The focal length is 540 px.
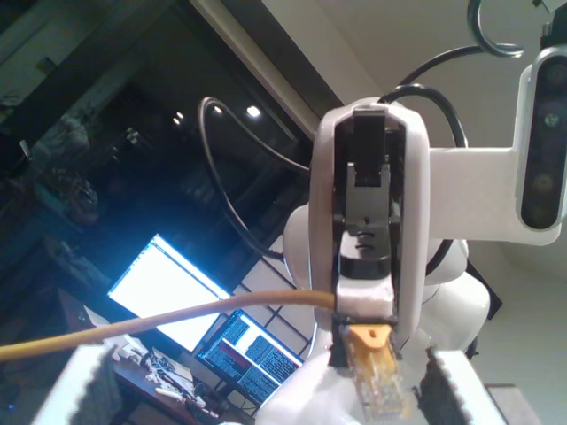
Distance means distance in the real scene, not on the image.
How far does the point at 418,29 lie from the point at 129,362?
2.00 meters

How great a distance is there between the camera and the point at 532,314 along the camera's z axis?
3357mm

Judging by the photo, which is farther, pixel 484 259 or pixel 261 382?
pixel 484 259

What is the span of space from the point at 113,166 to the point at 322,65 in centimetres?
137.3

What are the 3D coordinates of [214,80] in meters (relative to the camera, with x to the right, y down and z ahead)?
(-0.441, -0.863, 3.433)

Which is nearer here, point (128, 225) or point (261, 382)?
point (261, 382)

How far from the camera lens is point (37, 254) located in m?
3.09

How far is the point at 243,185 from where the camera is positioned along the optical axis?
377.3 centimetres

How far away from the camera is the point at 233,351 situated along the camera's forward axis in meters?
2.66

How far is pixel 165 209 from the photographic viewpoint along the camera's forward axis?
3.41m

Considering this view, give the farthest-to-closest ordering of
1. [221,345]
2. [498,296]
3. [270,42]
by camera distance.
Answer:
[498,296], [270,42], [221,345]

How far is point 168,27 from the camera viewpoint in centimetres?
325.7

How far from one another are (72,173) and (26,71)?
23.42 inches

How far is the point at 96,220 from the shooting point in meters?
3.22

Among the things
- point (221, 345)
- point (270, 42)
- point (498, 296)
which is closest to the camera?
point (221, 345)

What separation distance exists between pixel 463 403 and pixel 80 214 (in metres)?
3.31

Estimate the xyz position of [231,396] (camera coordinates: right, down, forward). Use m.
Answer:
(-0.268, 0.914, 2.760)

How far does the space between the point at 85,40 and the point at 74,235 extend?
110.9cm

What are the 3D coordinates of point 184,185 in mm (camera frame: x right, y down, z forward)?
(-638, -198, 3459)

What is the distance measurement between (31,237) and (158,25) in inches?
56.54

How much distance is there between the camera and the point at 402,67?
2.93 meters

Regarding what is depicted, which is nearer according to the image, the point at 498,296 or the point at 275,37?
the point at 275,37

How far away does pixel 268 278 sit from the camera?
334.6 centimetres
